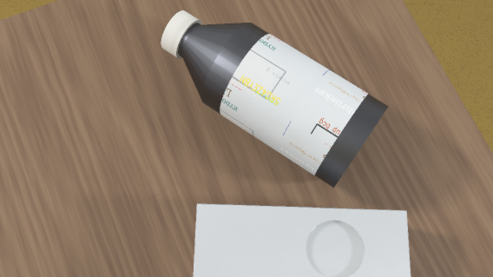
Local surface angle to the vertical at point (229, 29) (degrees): 53°
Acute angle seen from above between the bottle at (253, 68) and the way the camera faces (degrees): 61°
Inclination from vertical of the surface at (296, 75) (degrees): 82°
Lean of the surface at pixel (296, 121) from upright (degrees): 53°
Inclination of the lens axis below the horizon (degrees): 69°
